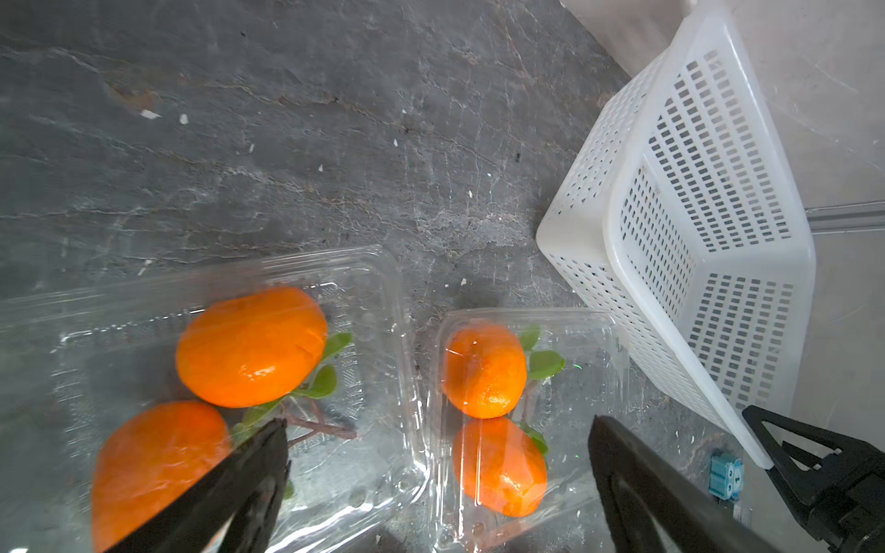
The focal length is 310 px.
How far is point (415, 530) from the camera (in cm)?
23.4
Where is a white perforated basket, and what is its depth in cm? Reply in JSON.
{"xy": [674, 233], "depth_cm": 42.7}
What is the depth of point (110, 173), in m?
0.157
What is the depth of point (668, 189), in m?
0.397
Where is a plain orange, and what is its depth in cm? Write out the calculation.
Location: (253, 344)
Edge pixels: (239, 298), (266, 401)
Apparent size = √((266 − 239)² + (401 − 298)²) = 106 px
Actual size ≈ 4.9 cm
Distance = focal length × actual size ÷ apparent size = 310 × 4.9 ÷ 106 = 14.3 cm
